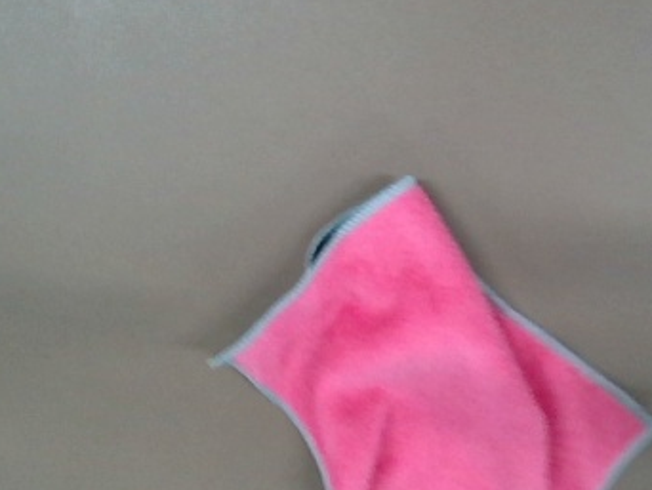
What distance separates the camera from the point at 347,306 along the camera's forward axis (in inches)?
15.60

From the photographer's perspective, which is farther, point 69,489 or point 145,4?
point 69,489

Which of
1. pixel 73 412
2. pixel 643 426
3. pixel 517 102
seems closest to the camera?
pixel 517 102

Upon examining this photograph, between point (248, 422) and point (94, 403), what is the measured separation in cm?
8.7

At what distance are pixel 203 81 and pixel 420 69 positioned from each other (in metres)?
0.11

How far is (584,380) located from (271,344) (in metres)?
0.17

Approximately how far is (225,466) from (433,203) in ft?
0.64

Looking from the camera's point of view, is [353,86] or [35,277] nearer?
[353,86]

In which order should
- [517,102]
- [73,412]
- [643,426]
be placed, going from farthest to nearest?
1. [73,412]
2. [643,426]
3. [517,102]

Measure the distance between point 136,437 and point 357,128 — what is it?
21.6 cm

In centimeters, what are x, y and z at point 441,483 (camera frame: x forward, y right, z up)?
(42.1, 6.7, -13.8)

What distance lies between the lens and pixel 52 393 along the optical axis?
1.429ft

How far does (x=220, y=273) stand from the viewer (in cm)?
41.2

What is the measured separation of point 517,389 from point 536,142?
0.13 m

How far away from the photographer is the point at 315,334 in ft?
1.34

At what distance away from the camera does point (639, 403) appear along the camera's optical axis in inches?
15.75

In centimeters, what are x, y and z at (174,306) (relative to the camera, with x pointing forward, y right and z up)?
(41.8, -8.2, -3.4)

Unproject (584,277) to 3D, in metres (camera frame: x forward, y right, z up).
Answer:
(0.390, 0.141, -0.018)

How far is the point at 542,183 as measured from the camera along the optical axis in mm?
383

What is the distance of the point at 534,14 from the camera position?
0.37m

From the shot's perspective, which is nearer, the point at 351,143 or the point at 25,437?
the point at 351,143

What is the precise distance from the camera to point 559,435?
40.4cm

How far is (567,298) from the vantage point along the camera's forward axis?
0.39 m
